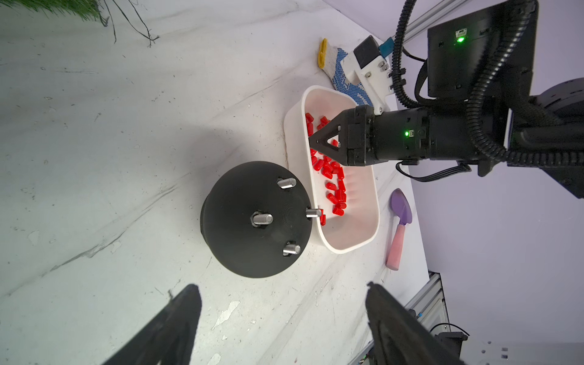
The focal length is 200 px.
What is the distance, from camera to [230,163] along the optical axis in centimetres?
28.6

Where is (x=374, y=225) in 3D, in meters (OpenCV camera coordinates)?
(0.157, 0.076, 0.368)

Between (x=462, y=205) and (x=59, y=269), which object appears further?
(x=462, y=205)

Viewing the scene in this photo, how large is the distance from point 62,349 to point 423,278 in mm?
727

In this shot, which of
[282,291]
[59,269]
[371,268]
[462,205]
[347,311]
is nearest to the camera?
[59,269]

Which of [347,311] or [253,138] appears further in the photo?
[347,311]

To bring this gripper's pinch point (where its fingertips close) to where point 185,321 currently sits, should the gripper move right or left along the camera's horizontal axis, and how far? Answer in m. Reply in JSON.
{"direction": "left", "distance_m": 0.041}

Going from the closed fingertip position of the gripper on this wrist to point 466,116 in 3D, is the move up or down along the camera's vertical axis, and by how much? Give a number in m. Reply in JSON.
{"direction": "up", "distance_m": 0.103}

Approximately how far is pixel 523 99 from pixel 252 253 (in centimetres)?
24.9

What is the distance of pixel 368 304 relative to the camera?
0.093 m

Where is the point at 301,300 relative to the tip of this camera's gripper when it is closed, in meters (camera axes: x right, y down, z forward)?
(0.023, 0.128, 0.230)

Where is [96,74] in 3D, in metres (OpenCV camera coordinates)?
(-0.197, -0.102, 0.212)

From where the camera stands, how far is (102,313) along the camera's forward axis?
18.9cm

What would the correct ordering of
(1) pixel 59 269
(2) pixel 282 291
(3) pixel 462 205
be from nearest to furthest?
(1) pixel 59 269
(2) pixel 282 291
(3) pixel 462 205

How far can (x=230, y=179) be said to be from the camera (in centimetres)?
19.7

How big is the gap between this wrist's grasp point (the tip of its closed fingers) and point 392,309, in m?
0.044

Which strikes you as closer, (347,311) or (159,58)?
(159,58)

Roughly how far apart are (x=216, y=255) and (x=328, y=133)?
8.22 inches

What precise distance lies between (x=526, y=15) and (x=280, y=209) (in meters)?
0.228

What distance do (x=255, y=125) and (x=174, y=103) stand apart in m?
0.111

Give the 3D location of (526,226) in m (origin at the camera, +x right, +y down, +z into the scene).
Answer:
(0.588, 0.106, 0.502)

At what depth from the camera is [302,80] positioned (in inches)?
15.75

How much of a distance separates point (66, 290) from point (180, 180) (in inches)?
5.09

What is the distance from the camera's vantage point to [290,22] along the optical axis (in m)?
0.406

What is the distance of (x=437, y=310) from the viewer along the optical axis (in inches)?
24.06

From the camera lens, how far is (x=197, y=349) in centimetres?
23.1

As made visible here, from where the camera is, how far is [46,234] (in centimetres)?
17.6
